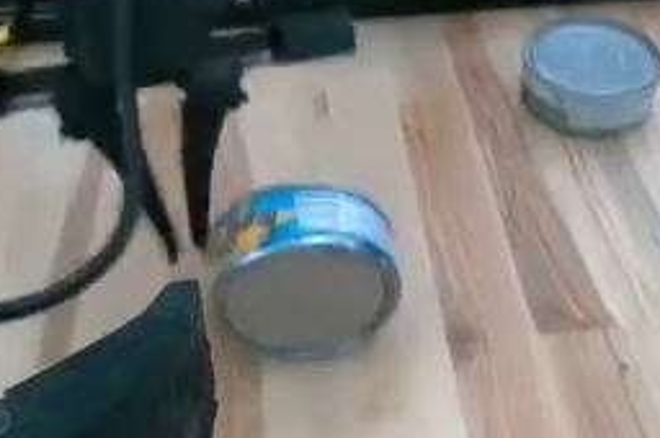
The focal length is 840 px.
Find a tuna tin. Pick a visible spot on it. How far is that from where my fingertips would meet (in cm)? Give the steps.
Where the fingertips would meet: pixel (487, 329), depth ≈ 10.9 cm
Tuna tin: pixel (591, 65), depth ≈ 51.4 cm
Ahead = object depth - fingertip depth = 51.4 - 10.9 = 40.5 cm
Right of the fingertips ≈ 10.3 cm
Down from the fingertips ≈ -9.2 cm
Distance = √(ahead² + right² + down²) = √(40.5² + 10.3² + (-9.2)²) = 42.8 cm
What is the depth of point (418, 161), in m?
0.500
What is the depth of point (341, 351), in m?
0.399
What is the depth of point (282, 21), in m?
0.369
